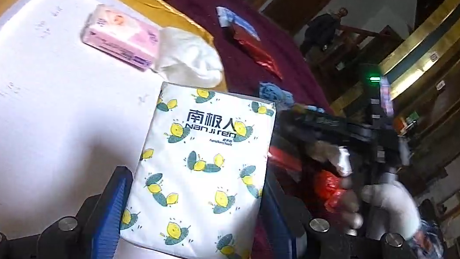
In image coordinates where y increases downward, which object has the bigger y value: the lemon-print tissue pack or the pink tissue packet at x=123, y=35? the lemon-print tissue pack
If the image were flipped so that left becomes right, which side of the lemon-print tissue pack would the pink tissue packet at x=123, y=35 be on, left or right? right
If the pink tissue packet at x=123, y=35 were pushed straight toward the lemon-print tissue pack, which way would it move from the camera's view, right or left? right
